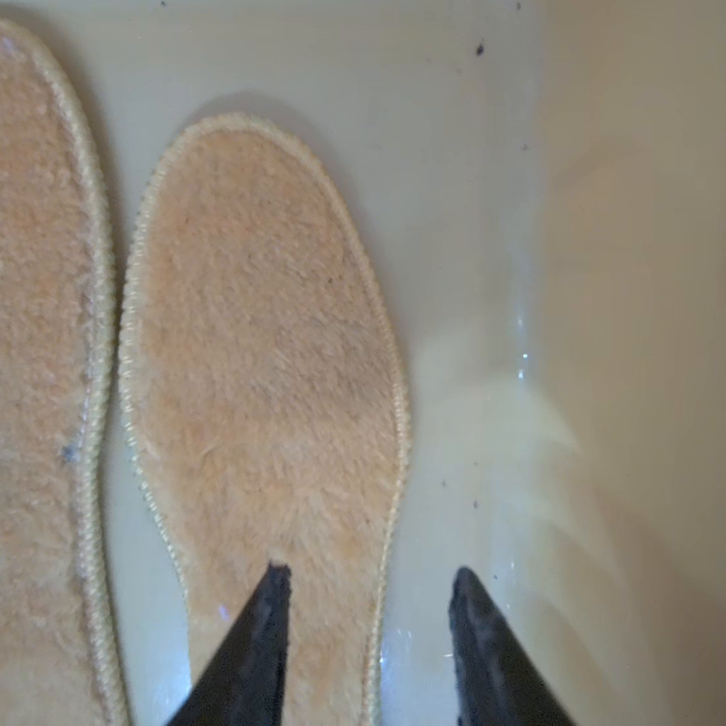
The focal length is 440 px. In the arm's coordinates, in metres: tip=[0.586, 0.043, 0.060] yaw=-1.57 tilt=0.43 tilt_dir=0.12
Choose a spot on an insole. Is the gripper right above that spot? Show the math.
Insole: pixel (263, 379)
Where the gripper would land: (374, 510)
Gap right in the image ≈ -0.032 m
Gap up in the image ≈ 0.037 m
Image right, in the arm's axes = (cos(yaw), sin(yaw)) = (cos(-1.57), sin(-1.57)) = (0.001, -1.000)
Image up, in the arm's axes = (-sin(yaw), cos(yaw)) = (1.000, 0.001)
Move = gap right · image right + gap up · image up = -0.032 · (0.001, -1.000) + 0.037 · (1.000, 0.001) = (0.037, 0.032) m
Goal = tip + move = (0.586, 0.043) + (0.037, 0.032) = (0.623, 0.075) m
Length of the move = √(0.037² + 0.032²) = 0.049 m
Lined up (within 0.02 m)? 0.049 ≥ 0.02, so no
